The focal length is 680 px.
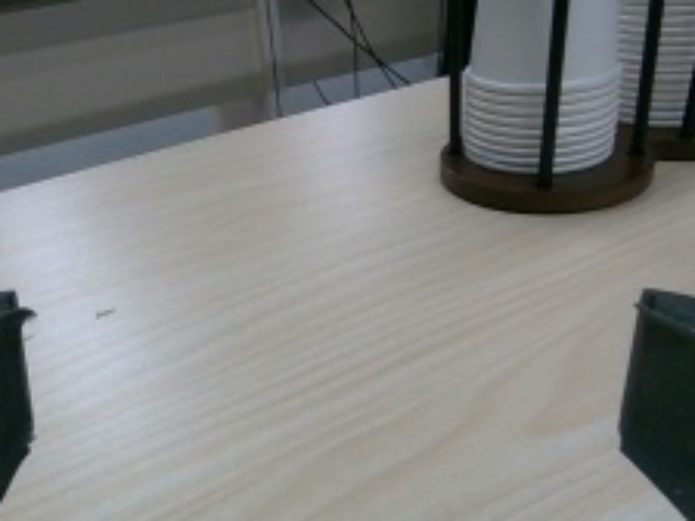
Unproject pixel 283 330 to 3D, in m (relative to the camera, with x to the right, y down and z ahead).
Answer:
(-0.025, 0.027, 0.258)

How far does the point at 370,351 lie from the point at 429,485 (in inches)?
2.53

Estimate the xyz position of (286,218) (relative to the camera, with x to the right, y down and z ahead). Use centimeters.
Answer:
(-3.2, -2.2, 34.7)

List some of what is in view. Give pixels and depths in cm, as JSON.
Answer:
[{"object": "cup holder", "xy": [550, 184], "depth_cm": 33.2}]

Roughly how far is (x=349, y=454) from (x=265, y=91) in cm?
167.9

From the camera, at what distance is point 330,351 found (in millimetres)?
245

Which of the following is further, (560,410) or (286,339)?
(286,339)

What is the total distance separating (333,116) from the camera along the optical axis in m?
0.509

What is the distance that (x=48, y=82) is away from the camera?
1487 millimetres

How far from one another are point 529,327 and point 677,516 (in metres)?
0.087

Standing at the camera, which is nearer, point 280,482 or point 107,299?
point 280,482

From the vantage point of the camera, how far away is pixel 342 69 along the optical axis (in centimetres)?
187.8

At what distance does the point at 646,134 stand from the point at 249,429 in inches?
10.30

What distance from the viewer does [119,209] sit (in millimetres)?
370

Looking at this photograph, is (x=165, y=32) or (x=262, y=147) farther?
(x=165, y=32)

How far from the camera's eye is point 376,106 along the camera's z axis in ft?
1.713

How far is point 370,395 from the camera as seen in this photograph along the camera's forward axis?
0.223m

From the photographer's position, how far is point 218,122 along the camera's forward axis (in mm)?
2020
